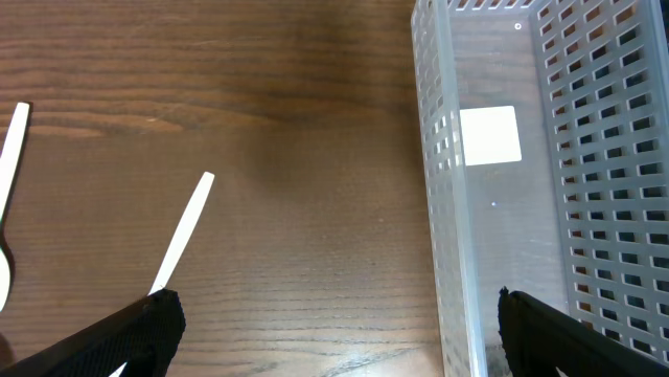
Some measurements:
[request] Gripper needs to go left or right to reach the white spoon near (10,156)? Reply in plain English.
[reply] The white spoon near (10,156) lies to the gripper's left.
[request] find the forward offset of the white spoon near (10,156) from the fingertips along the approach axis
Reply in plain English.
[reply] To be level with the white spoon near (10,156), the gripper must still advance 16.8cm.
